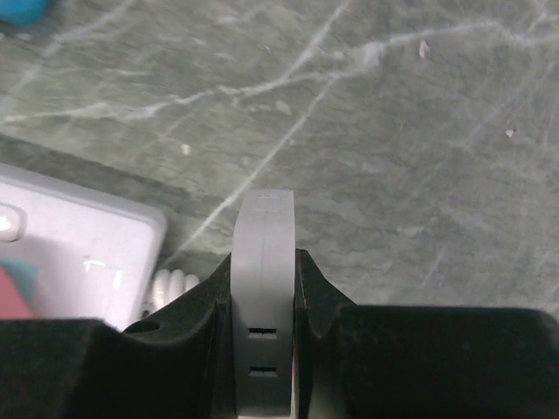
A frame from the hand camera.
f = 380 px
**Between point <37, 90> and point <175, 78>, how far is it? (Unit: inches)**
Approx. 2.5 inches.

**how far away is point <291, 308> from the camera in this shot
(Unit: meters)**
Approx. 0.096 meters.

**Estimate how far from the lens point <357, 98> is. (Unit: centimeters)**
Approx. 20.5 centimeters.

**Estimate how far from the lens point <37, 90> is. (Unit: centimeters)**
Approx. 17.5 centimeters.

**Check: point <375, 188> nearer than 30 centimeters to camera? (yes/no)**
Yes.

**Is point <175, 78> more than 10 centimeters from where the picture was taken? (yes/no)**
Yes.

